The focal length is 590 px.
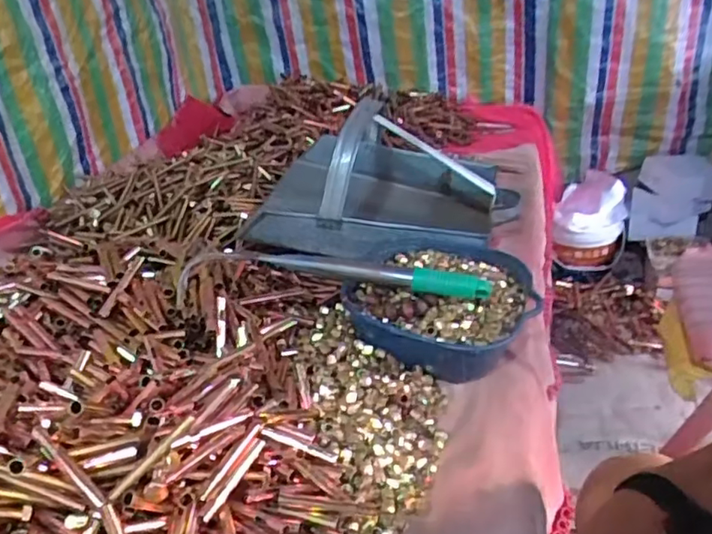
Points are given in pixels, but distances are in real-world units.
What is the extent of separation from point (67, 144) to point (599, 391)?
1.285m

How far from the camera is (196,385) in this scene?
0.577m

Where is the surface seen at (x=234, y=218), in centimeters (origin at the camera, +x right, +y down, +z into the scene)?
(-21.0, -8.4, 103.0)

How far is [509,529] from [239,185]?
798 millimetres

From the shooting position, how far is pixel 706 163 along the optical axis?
1751 mm

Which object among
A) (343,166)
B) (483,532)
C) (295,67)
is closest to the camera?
(483,532)

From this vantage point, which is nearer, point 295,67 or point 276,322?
point 276,322

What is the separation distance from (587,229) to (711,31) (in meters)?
0.596

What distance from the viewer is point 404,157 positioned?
1.129 metres

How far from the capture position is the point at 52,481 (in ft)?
1.517

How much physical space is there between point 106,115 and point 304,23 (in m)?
0.592

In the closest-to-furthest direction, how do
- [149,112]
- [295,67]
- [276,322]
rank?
[276,322] < [149,112] < [295,67]

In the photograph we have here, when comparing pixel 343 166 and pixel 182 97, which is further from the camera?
pixel 182 97

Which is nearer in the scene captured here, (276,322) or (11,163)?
(276,322)

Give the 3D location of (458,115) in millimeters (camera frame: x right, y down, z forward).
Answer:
(283, -422, 1651)

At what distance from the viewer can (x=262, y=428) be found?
0.544m

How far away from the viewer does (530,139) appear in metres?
1.493

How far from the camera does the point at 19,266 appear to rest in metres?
0.749

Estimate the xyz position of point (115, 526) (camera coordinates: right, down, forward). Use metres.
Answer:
(-0.185, 0.200, 0.458)

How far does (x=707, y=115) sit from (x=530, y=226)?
0.984 m

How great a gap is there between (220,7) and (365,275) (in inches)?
49.73

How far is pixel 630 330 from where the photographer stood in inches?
59.41

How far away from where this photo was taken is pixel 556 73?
5.802ft
